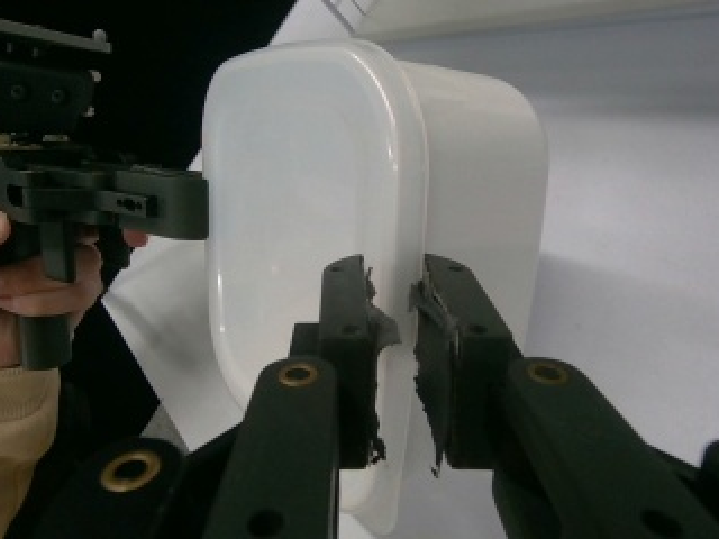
measured depth of the spot at (x=133, y=342) - 38.7 cm
depth to the spot at (x=207, y=463) - 6.0 cm
real distance the spot at (x=207, y=463) to the spot at (x=403, y=99) - 7.1 cm
camera range to the spot at (x=403, y=99) - 9.3 cm
the spot at (x=174, y=385) range from camera - 32.6 cm
